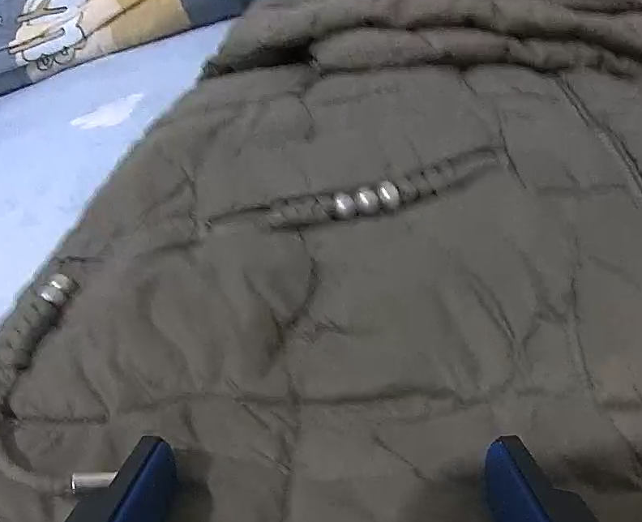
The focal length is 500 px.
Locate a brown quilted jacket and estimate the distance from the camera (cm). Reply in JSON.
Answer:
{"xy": [457, 296], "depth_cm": 15.1}

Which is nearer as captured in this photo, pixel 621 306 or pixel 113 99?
pixel 621 306

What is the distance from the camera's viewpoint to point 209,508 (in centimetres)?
10.9

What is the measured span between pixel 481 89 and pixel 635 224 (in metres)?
0.130

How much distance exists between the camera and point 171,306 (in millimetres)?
157

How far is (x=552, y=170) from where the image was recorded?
189 millimetres

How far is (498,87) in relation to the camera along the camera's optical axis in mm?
257

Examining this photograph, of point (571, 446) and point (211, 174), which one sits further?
point (211, 174)

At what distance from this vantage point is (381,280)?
161 mm

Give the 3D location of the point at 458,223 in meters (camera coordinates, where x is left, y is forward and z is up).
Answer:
(-0.049, 0.175, 0.014)

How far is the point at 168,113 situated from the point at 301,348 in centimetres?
20.8

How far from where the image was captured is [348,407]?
127mm

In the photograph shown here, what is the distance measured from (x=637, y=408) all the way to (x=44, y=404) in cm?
17.2

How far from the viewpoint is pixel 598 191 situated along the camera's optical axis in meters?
0.177

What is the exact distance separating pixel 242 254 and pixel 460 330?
8.1cm

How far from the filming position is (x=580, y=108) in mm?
233

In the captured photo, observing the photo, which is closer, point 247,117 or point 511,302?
point 511,302

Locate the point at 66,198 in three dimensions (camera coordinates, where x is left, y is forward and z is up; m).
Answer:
(0.166, 0.296, 0.044)

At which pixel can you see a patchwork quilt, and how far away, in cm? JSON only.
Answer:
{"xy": [52, 20], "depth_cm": 60.7}
